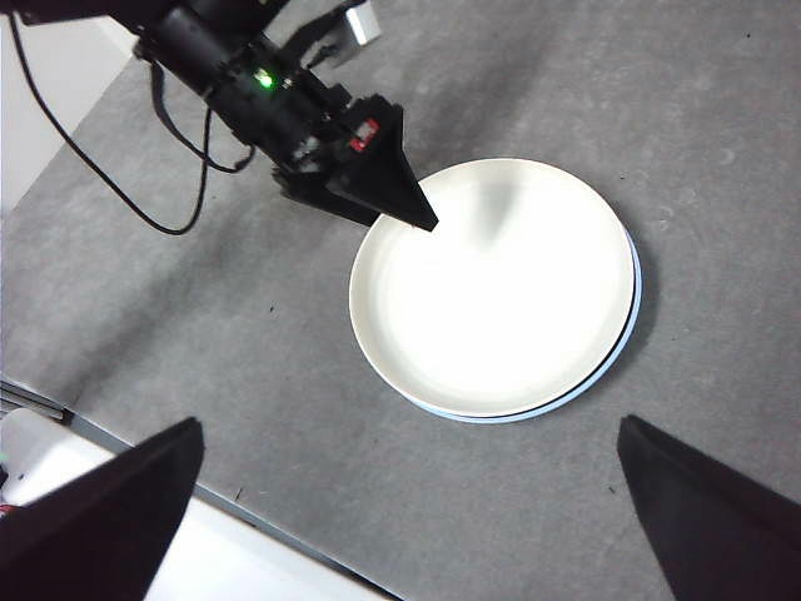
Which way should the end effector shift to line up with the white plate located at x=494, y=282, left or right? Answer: Right.
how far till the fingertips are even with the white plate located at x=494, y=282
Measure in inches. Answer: Approx. 11.9 inches.
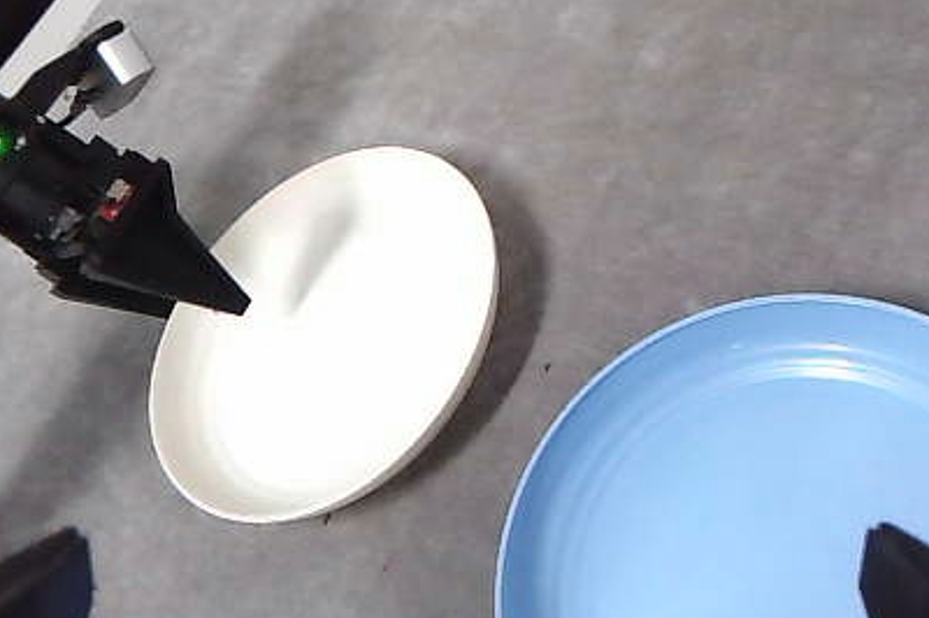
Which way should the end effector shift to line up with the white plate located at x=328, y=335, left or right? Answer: Left.
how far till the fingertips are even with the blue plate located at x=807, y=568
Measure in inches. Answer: Approx. 7.7 inches.
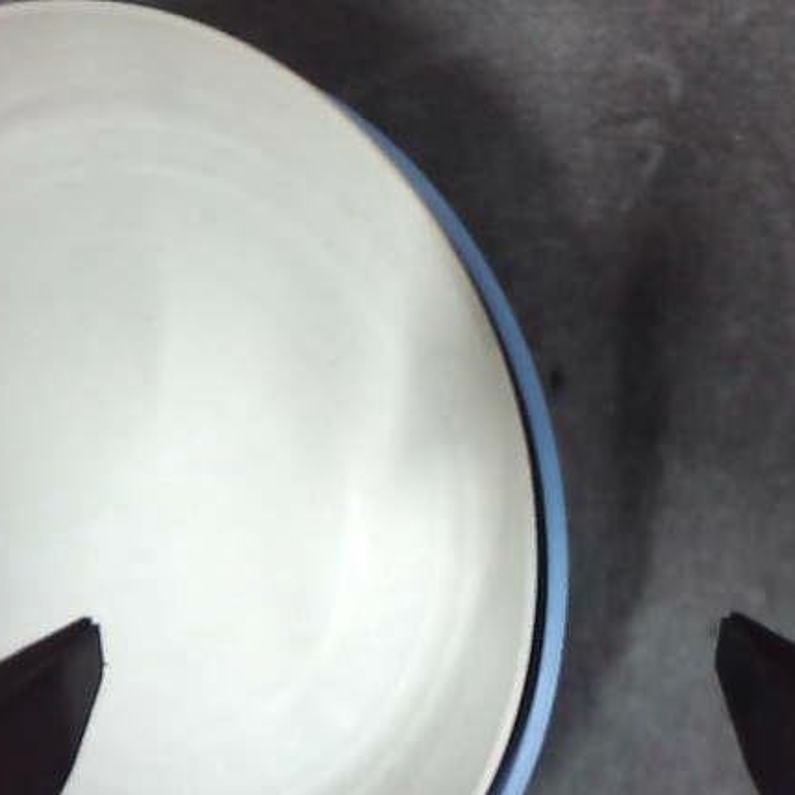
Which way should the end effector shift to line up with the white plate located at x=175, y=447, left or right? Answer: Left.
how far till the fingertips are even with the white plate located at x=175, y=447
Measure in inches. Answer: Approx. 3.1 inches.
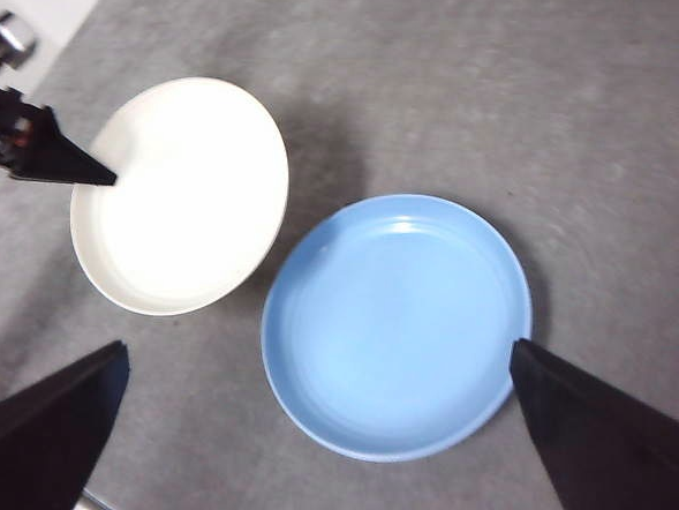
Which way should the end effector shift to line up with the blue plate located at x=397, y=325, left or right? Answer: Right.
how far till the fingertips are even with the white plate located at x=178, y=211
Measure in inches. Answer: Approx. 12.7 inches.
